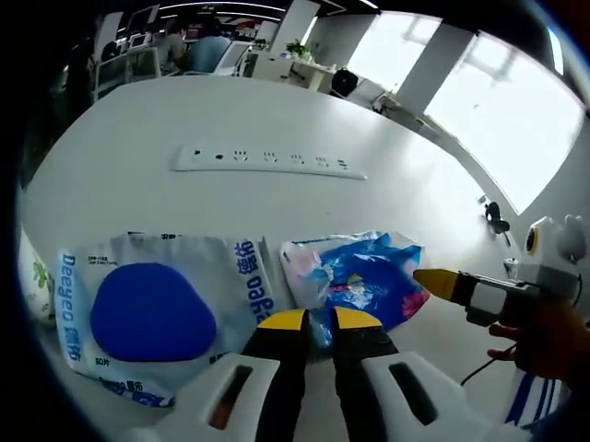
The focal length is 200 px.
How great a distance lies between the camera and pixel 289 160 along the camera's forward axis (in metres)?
0.27

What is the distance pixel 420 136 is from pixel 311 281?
125.7 centimetres

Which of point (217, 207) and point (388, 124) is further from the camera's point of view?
point (388, 124)

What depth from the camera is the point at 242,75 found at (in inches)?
75.48

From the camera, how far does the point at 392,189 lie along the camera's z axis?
1.126 feet

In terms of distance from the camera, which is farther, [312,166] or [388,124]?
[388,124]

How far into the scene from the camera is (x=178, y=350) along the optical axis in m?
0.09

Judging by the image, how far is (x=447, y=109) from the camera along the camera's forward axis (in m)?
1.72

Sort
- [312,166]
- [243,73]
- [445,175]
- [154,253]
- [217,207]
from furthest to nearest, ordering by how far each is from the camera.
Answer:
[243,73] → [445,175] → [312,166] → [217,207] → [154,253]

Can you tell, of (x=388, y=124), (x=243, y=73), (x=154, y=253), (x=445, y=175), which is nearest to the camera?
(x=154, y=253)

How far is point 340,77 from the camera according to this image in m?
1.72

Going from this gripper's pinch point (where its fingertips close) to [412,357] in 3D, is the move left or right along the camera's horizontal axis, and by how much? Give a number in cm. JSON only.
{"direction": "right", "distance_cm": 4.0}

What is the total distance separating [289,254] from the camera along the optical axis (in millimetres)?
163

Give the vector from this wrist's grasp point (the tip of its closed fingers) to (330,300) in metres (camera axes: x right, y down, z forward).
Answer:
(0.014, 0.000, 0.003)

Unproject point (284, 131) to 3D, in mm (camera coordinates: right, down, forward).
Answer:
(-54, -177, 329)

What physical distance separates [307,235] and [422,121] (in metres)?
2.46

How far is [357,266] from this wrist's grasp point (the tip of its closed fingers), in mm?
48

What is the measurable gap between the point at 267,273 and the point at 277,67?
9.971 feet

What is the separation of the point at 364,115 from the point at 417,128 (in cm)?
165.6

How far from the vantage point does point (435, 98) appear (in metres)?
1.80

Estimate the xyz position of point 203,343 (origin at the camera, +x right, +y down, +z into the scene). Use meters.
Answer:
(-0.073, 0.078, 0.097)

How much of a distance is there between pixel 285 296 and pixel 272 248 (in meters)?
0.05

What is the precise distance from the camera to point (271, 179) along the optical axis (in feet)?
0.77

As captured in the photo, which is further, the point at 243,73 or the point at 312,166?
the point at 243,73

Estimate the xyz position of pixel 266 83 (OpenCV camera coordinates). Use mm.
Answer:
(-167, -512, 545)

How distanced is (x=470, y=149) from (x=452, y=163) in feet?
4.06

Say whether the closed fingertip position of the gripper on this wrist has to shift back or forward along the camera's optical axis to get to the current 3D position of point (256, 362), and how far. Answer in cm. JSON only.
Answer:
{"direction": "back", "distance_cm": 6.6}
